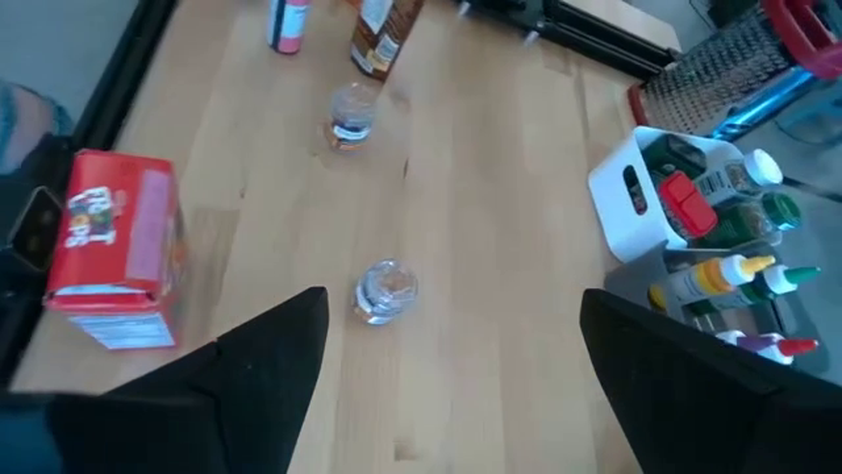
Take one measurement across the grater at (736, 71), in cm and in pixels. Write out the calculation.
True size ≈ 12.2 cm
Edge pixels: (714, 35), (765, 118)
Apparent size = √((765 − 714)² + (118 − 35)²) = 97 px
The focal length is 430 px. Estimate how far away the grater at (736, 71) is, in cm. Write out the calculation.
Depth = focal length × true size ÷ apparent size = 430 × 12.2 ÷ 97 = 54.1 cm
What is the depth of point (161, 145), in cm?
33.9
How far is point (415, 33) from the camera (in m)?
0.51
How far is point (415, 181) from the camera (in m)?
0.42
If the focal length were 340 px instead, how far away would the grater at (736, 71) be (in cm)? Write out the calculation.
Depth = focal length × true size ÷ apparent size = 340 × 12.2 ÷ 97 = 42.8 cm
